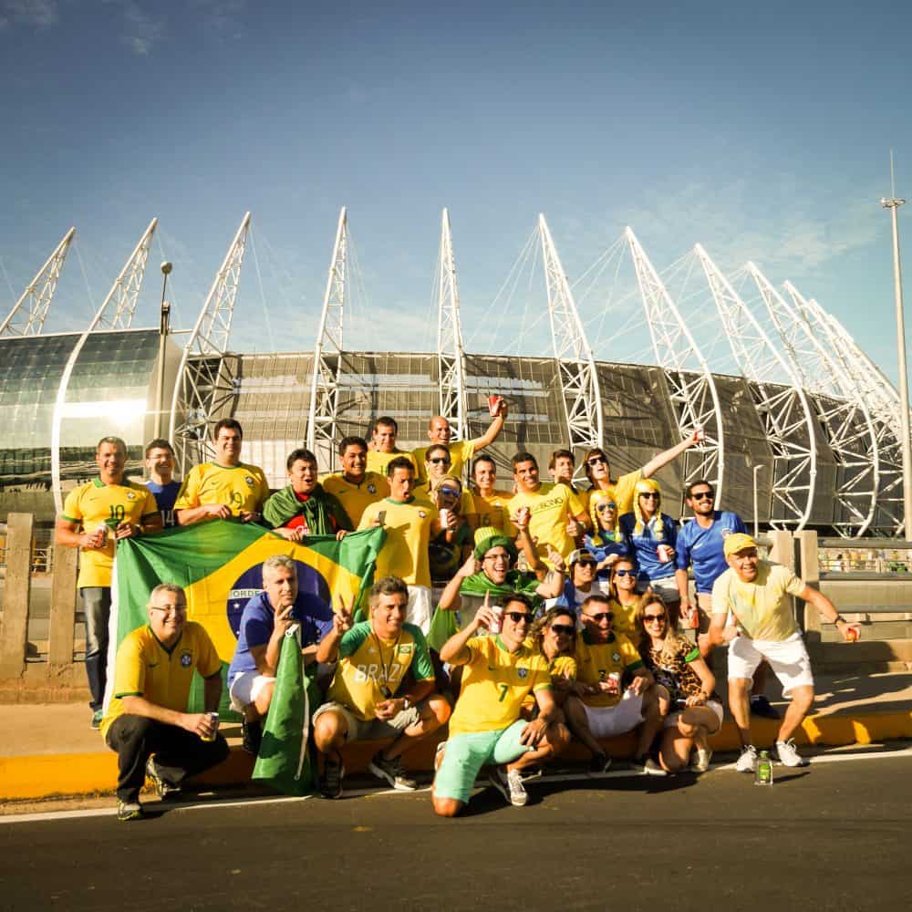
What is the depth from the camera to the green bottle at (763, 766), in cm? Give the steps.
Edge pixels: (764, 751), (764, 786)
Physical size across the line of sight ≈ 22.8 cm
Size in pixels = 786 - 751 = 35 px
Focal length ≈ 800 px
Depth = focal length · physical size / size in pixels = 800 · 22.8 / 35 = 521.1 cm
